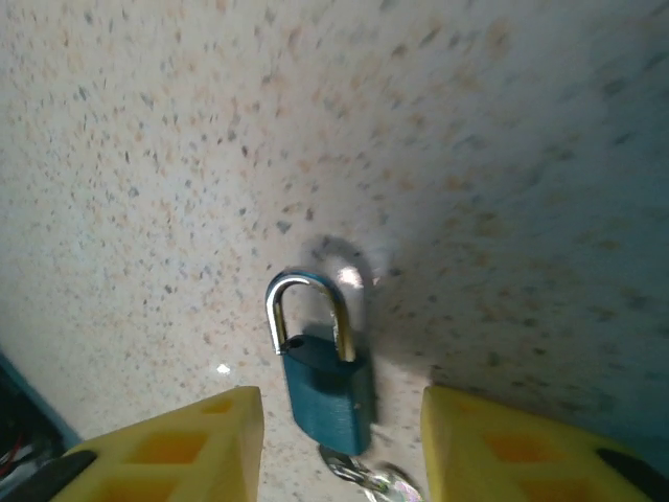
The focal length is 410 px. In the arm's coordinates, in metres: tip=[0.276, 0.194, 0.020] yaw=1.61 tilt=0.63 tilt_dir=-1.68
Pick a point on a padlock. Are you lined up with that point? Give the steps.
Padlock: pixel (326, 395)
Where the gripper would land if lowered vertically: (349, 400)
Gap right in the image ~ -0.006 m
Gap up in the image ~ -0.001 m
Image right, in the arm's axes = (cos(yaw), sin(yaw)) = (cos(1.61), sin(1.61)) = (-0.039, 0.999)
Image up, in the arm's axes = (-sin(yaw), cos(yaw)) = (-0.999, -0.039)
Move = gap right * image right + gap up * image up = -0.006 * (-0.039, 0.999) + (-0.001) * (-0.999, -0.039) = (0.001, -0.006) m
New position = tip + move = (0.276, 0.194) + (0.001, -0.006) = (0.277, 0.188) m
Length of the move = sqrt(0.001**2 + (-0.006)**2) = 0.006 m
Lined up (within 0.02 m)? 0.006 < 0.02, so yes
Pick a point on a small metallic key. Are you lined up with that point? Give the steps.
Small metallic key: pixel (368, 484)
Where the gripper would land if lowered vertically: (349, 400)
Gap right in the image ~ 0.000 m
Gap up in the image ~ -0.037 m
Image right, in the arm's axes = (cos(yaw), sin(yaw)) = (cos(1.61), sin(1.61)) = (-0.039, 0.999)
Image up, in the arm's axes = (-sin(yaw), cos(yaw)) = (-0.999, -0.039)
Move = gap right * image right + gap up * image up = 0.000 * (-0.039, 0.999) + (-0.037) * (-0.999, -0.039) = (0.037, 0.001) m
New position = tip + move = (0.276, 0.194) + (0.037, 0.001) = (0.313, 0.195) m
Length of the move = sqrt(0.037**2 + 0.001**2) = 0.037 m
Lined up (within 0.02 m)? 0.037 >= 0.02, so no
